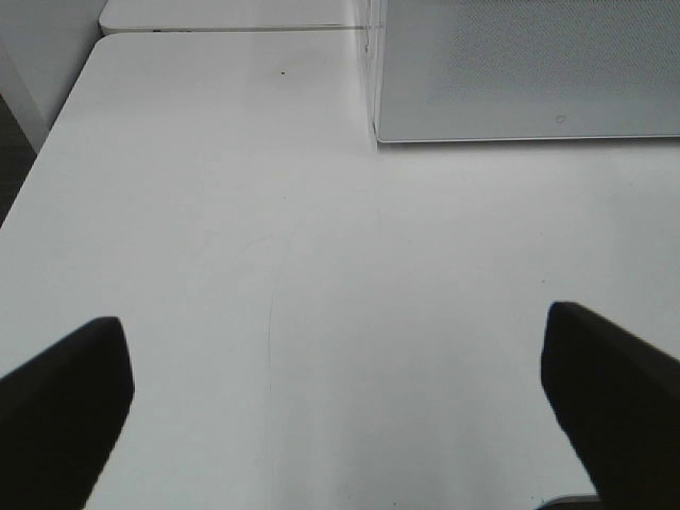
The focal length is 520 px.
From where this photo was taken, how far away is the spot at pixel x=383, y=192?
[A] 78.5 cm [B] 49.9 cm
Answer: B
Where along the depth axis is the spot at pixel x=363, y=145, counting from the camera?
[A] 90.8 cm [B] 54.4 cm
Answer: B
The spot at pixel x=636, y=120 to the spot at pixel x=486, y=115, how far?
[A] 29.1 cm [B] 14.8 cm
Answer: B
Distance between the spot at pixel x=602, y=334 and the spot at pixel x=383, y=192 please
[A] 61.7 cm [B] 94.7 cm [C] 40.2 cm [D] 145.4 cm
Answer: C
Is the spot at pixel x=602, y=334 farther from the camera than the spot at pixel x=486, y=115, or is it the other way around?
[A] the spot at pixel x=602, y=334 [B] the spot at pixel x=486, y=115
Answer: B
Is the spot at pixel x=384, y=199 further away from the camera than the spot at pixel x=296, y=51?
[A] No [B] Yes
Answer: A
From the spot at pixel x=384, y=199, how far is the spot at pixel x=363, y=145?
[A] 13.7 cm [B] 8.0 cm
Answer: B
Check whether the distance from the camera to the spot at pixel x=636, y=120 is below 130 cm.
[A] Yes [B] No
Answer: A
